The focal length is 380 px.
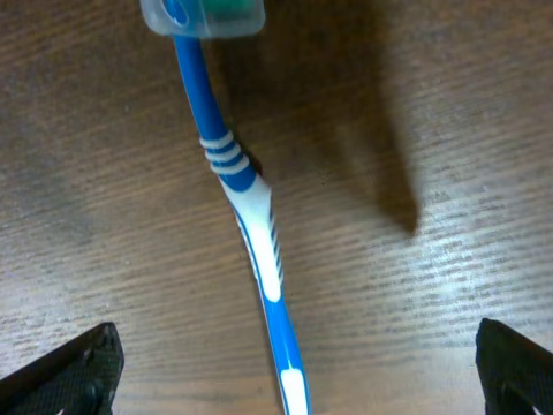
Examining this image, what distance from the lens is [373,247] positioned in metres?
0.114

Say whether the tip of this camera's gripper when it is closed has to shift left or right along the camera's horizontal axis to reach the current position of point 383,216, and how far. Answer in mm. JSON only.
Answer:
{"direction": "right", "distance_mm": 28}

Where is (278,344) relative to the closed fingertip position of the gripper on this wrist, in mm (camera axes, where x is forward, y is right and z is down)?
(29, -2, 11)

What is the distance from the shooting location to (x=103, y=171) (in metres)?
0.107

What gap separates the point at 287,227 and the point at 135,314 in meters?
0.064

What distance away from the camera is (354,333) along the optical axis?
0.131m

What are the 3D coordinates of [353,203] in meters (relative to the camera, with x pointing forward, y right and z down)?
(0.108, 0.022, -0.001)

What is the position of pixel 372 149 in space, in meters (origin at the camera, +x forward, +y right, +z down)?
(0.100, 0.026, -0.016)

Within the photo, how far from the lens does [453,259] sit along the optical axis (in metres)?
0.115

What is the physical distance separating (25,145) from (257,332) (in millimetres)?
92

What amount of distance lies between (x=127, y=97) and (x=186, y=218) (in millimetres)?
37

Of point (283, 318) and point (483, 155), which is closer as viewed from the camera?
point (483, 155)

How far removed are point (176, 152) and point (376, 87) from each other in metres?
0.055

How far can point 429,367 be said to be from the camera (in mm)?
138

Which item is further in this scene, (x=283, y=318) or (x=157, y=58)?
(x=283, y=318)

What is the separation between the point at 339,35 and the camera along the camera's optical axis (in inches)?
3.43

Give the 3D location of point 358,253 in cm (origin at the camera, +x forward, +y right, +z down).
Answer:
(11.5, 2.6, 1.4)

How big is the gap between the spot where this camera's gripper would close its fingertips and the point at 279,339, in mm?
29

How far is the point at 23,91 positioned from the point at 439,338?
0.149m

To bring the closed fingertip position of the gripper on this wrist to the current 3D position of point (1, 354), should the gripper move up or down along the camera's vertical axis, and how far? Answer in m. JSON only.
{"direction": "down", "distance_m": 0.021}

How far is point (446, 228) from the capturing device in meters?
0.110

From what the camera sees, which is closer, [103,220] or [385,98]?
[385,98]

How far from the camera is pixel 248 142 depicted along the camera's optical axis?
10.0cm

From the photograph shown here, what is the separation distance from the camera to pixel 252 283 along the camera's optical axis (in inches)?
4.85

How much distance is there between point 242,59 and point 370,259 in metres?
0.070
